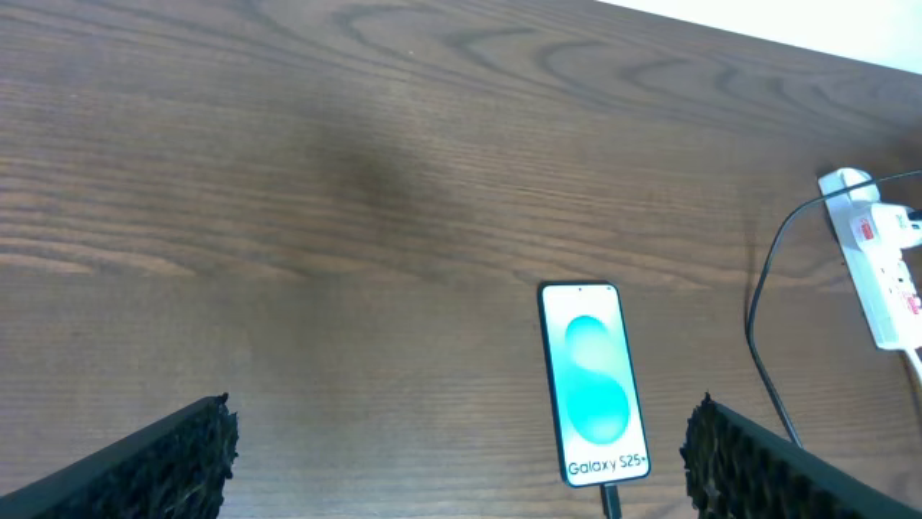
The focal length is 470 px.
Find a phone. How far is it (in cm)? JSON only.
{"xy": [602, 451], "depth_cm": 36.0}
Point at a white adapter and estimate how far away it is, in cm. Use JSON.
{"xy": [879, 231], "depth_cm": 47.9}
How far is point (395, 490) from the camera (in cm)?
31.5
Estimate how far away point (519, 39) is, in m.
0.49
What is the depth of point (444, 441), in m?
0.34
